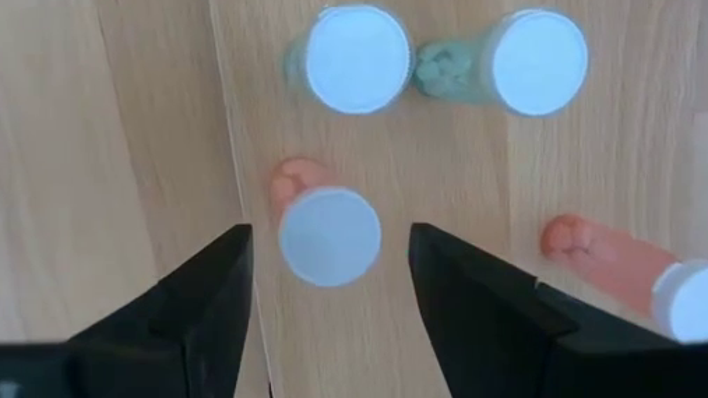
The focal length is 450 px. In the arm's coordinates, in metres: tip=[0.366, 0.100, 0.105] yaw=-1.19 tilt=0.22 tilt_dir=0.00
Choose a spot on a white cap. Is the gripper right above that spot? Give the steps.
White cap: pixel (328, 236)
Going straight down, the gripper lands at: (331, 240)
Offset right in the picture ≈ -0.001 m
Offset up in the picture ≈ 0.001 m
Picture right, in the arm's axes = (cos(yaw), sin(yaw)) = (cos(-1.19), sin(-1.19)) = (0.372, -0.928)
Picture up, in the arm's axes = (-sin(yaw), cos(yaw)) = (0.928, 0.372)
Move = offset right × picture right + offset up × picture up = -0.001 × (0.372, -0.928) + 0.001 × (0.928, 0.372) = (0.001, 0.001) m
Target = tip + move = (0.366, 0.100) + (0.001, 0.001) = (0.367, 0.101) m
Length of the move = √(0.001² + 0.001²) = 0.001 m
Lined up (within 0.02 m)? 0.001 < 0.02, so yes
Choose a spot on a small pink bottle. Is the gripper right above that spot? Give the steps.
Small pink bottle: pixel (673, 289)
Going straight down, the gripper lands at: (331, 240)
Offset right in the picture ≈ 0.106 m
Offset up in the picture ≈ -0.021 m
Picture right, in the arm's axes = (cos(yaw), sin(yaw)) = (cos(-1.19), sin(-1.19)) = (0.372, -0.928)
Picture up, in the arm's axes = (-sin(yaw), cos(yaw)) = (0.928, 0.372)
Move = offset right × picture right + offset up × picture up = 0.106 × (0.372, -0.928) + (-0.021) × (0.928, 0.372) = (0.020, -0.106) m
Target = tip + move = (0.366, 0.100) + (0.020, -0.106) = (0.386, -0.006) m
Length of the move = √(0.020² + (-0.106)²) = 0.108 m
Lined up (within 0.02 m)? 0.108 ≥ 0.02, so no
